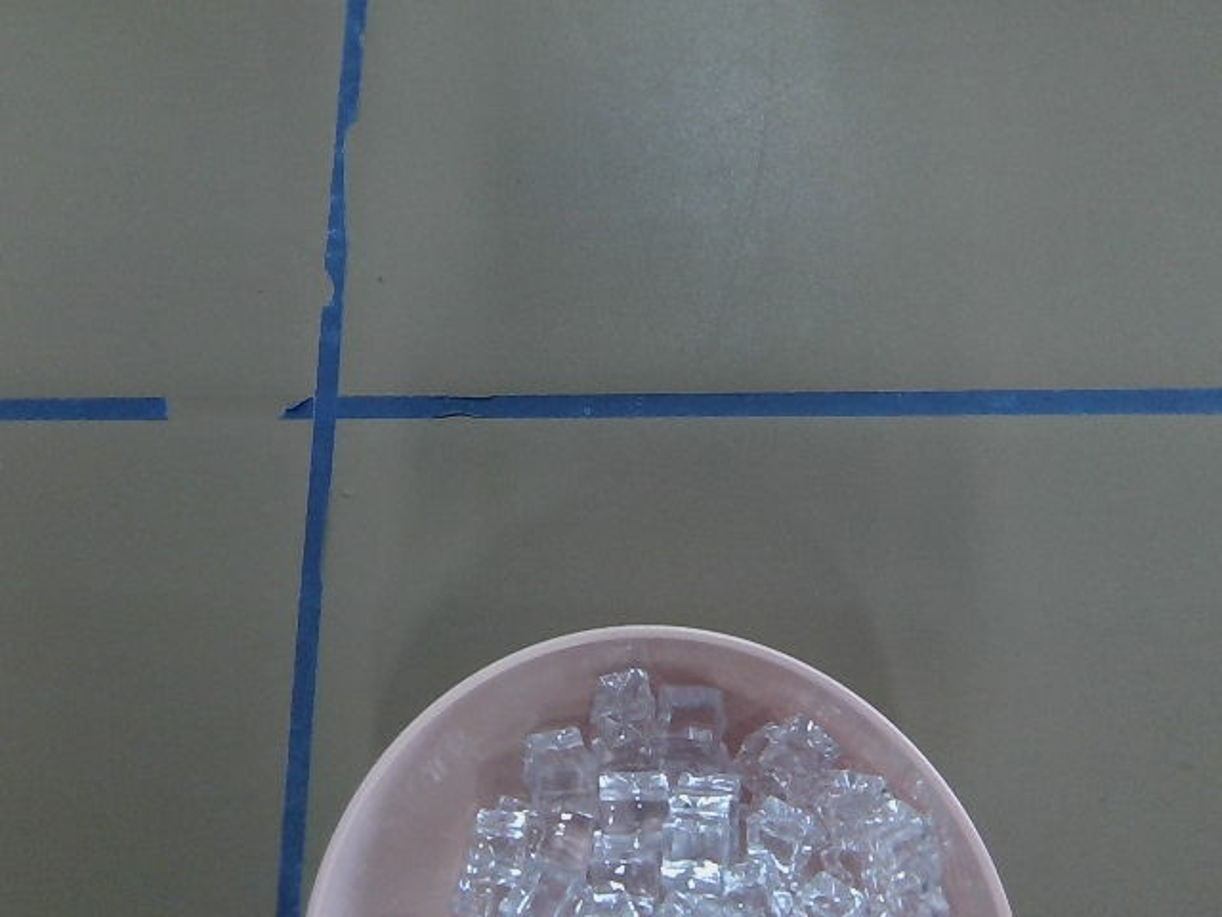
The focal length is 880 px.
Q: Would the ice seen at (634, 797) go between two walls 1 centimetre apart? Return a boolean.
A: False
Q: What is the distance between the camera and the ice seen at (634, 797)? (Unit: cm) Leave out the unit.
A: 30.6
